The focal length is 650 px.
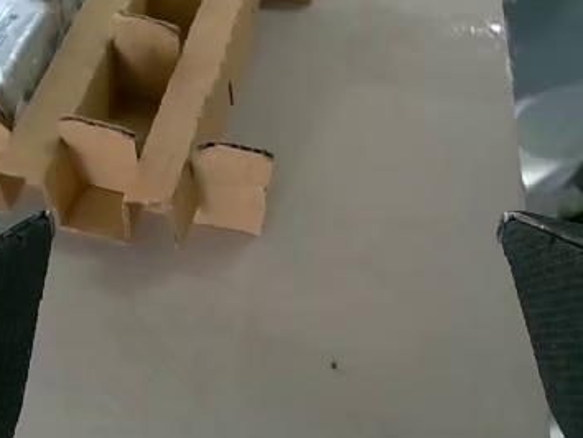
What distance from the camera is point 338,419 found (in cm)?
19.9

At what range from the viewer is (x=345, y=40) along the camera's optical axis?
0.971 ft

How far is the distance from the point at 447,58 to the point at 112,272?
17.8 cm

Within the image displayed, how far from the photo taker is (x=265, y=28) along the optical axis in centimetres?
29.3

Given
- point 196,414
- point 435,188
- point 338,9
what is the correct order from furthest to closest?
point 338,9 > point 435,188 > point 196,414

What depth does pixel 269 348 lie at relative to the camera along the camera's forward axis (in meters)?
0.21

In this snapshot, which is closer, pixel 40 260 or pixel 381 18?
pixel 40 260

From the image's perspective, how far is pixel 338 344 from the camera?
0.21 meters

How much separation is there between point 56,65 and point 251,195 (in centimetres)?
8.4

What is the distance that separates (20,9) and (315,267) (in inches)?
5.45

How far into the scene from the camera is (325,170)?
25.4cm

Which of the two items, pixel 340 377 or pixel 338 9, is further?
pixel 338 9

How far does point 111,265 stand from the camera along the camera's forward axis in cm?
21.9

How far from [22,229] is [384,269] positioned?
163 mm

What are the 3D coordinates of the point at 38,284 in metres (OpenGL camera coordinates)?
(-0.036, -0.010, -0.091)

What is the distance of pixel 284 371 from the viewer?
20.5 centimetres

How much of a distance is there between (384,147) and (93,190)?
0.12 metres

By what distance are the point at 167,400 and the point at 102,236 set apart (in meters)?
0.06

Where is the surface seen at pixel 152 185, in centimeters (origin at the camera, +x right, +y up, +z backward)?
(-4.4, 1.0, -20.0)

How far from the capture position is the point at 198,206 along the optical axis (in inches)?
8.86

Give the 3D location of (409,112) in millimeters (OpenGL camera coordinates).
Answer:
(49, 44, -277)

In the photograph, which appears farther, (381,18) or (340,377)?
(381,18)

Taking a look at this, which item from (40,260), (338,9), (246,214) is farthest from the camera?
(338,9)
